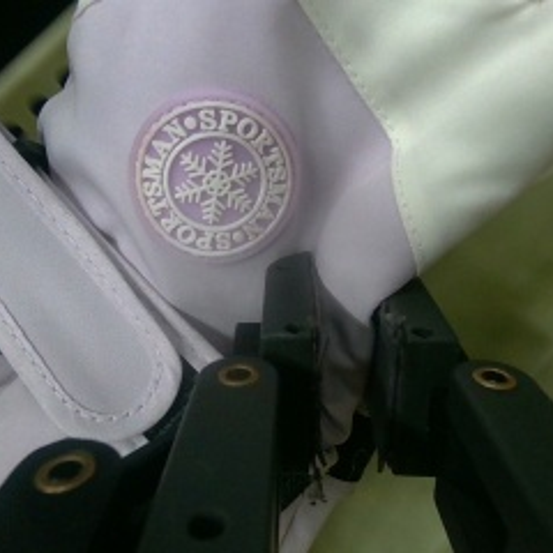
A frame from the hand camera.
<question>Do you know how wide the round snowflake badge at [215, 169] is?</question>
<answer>2.8 cm, roughly.</answer>
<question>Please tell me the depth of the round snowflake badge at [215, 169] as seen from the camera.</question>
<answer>It's roughly 8.7 cm from the lens.</answer>
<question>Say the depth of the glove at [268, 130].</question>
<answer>Around 8.5 cm.</answer>
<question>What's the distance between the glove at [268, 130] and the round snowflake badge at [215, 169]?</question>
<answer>Best guess: 1.1 cm.</answer>
